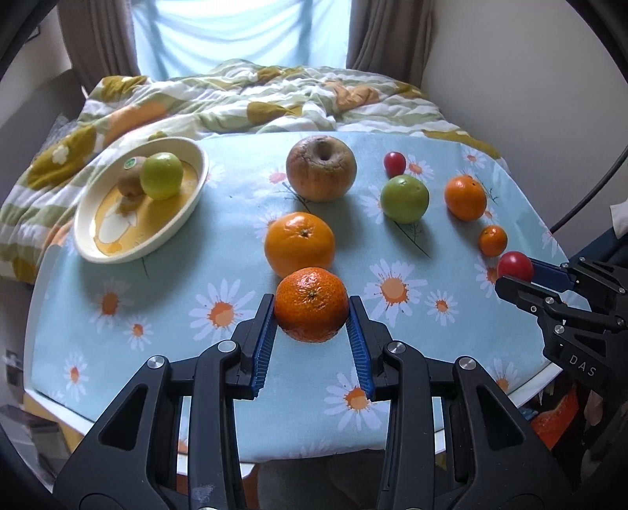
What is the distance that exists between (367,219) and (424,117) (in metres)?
0.727

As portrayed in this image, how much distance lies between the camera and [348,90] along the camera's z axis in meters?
0.802

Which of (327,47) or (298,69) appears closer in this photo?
(298,69)

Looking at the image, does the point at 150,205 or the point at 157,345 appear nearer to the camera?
the point at 157,345

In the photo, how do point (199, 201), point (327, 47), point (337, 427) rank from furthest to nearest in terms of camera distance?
1. point (327, 47)
2. point (199, 201)
3. point (337, 427)

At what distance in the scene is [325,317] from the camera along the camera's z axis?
0.322ft

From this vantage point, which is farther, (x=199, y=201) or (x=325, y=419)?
(x=199, y=201)

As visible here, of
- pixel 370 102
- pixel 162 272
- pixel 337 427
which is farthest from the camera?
pixel 370 102

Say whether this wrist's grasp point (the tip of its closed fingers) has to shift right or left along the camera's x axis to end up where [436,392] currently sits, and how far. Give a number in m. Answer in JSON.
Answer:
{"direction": "right", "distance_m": 0.043}

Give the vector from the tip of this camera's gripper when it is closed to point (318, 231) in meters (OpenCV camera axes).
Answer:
(0.005, -0.041, 0.056)

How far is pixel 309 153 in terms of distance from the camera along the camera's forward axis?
0.221 metres

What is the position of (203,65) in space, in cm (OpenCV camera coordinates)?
(-66.8, -106.8, 108.4)

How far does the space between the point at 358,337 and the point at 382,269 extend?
5.59 inches

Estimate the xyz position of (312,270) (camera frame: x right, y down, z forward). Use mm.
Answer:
(0, 14, 113)

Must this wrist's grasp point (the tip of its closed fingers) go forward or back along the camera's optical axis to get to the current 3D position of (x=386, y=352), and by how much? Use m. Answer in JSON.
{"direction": "back", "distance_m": 0.056}

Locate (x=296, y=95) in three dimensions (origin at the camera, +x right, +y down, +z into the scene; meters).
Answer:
(-0.063, -0.550, 0.801)

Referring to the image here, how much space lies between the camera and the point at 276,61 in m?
1.165

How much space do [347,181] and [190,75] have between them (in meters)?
1.534

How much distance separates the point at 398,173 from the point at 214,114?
2.072 ft

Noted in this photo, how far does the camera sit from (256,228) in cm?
24.1

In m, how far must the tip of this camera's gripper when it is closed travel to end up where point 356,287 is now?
0.090

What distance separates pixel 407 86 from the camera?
3.098 ft

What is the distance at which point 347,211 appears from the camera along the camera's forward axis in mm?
259

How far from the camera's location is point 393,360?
7.2cm

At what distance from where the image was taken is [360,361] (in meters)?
0.083

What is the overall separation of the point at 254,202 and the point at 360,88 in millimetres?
833

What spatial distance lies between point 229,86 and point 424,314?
3.461 ft
